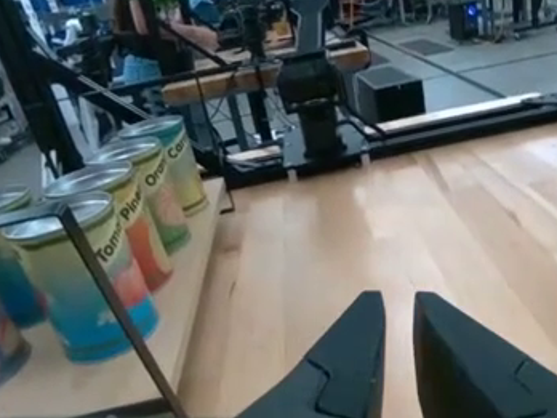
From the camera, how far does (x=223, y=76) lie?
200.2 centimetres

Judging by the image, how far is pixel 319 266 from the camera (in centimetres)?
50.4

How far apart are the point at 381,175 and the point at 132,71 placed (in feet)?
5.630

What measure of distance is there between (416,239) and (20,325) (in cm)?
35.5

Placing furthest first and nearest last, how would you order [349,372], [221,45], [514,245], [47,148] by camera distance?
[221,45], [47,148], [514,245], [349,372]

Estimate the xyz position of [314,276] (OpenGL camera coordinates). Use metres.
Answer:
(0.035, -0.063, -0.486)

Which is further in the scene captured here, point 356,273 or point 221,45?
point 221,45

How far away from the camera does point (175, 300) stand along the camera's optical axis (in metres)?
0.417

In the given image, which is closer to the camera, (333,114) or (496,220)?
(496,220)

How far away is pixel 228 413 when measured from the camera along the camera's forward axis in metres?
0.347

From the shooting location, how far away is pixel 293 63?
73.0 cm

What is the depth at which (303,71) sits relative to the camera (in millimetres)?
722

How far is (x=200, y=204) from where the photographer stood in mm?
600

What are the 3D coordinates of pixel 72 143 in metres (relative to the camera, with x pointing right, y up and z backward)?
(-0.275, 0.088, -0.759)

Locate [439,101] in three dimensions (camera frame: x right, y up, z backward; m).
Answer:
(1.153, 0.769, -3.622)

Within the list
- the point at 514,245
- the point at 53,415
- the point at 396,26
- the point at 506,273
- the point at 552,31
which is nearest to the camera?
the point at 53,415

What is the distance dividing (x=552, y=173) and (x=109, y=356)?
1.651ft

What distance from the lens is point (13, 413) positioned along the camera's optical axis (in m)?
0.335

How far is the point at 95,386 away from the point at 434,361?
305mm

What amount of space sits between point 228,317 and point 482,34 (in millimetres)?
5302

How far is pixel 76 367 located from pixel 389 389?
0.695 feet

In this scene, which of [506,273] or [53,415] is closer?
[53,415]

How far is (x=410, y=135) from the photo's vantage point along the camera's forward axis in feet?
2.579
